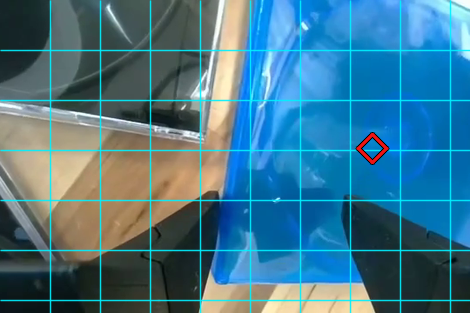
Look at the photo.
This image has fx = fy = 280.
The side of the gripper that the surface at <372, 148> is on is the right.
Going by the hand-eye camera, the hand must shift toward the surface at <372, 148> up.
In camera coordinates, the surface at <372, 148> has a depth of 11.8cm.
